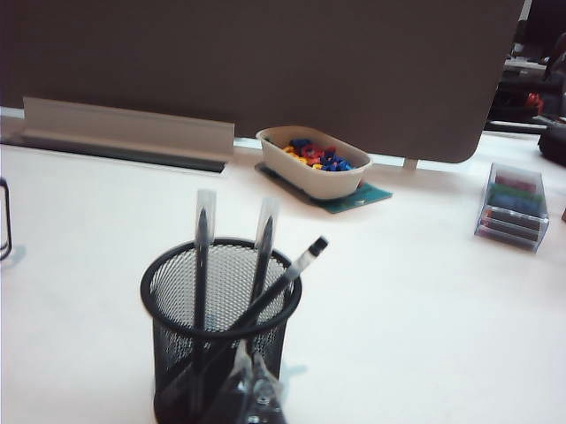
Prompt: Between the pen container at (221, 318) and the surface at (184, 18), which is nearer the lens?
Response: That's the pen container at (221, 318).

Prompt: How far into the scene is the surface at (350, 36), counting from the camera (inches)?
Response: 24.8 in from the camera.

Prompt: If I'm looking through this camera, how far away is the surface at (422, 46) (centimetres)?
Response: The depth is 62.6 cm.

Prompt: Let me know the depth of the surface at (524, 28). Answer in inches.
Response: Approximately 136.4 in.

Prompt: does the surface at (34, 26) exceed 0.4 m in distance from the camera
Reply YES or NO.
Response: YES

